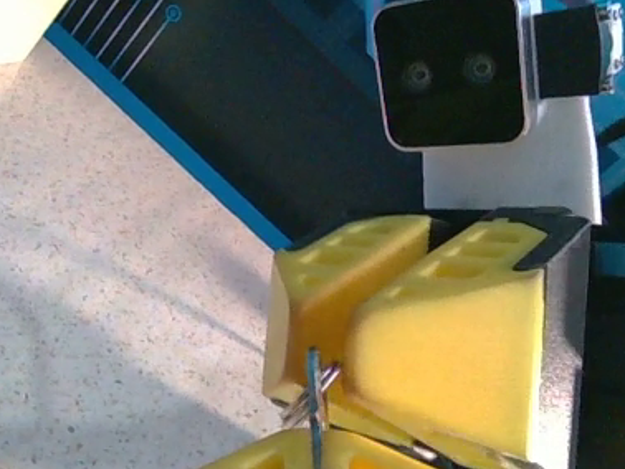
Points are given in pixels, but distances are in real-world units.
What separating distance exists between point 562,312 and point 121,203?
447 millimetres

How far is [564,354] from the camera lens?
5.09 inches

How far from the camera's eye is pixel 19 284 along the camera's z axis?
0.385 m

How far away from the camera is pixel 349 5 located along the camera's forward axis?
63.6cm

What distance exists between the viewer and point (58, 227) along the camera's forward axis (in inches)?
17.61

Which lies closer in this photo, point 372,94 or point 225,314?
point 225,314

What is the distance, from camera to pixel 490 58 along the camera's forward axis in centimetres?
17.2

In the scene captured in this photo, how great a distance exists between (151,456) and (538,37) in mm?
303

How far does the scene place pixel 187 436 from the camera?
395 mm

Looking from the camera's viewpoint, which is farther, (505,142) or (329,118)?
(329,118)

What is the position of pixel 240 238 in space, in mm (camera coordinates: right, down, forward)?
(-70, 4, 628)

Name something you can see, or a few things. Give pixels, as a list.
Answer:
- key (313,408)

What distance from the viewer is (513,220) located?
0.511 feet

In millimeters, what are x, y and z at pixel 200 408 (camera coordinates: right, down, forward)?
(-73, 114, 421)

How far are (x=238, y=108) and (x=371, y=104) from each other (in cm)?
14.2

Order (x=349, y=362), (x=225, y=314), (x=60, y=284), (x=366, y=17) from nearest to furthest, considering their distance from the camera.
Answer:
(x=349, y=362), (x=60, y=284), (x=225, y=314), (x=366, y=17)

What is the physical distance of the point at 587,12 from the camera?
6.44 inches

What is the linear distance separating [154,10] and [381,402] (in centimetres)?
65.0
